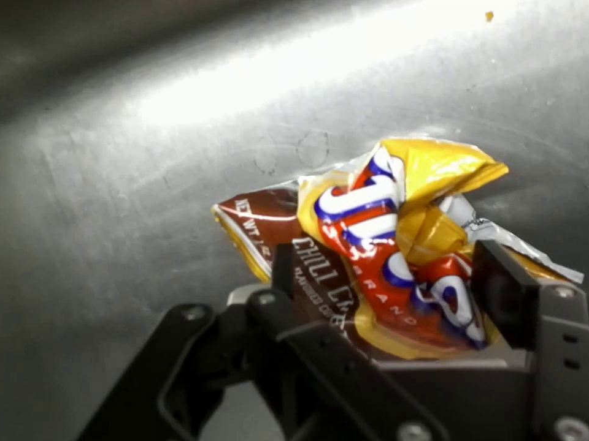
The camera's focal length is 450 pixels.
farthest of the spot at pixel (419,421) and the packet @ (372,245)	the packet @ (372,245)
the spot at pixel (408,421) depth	7.1 cm
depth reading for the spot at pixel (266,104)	21.1 cm
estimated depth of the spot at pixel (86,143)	23.3 cm
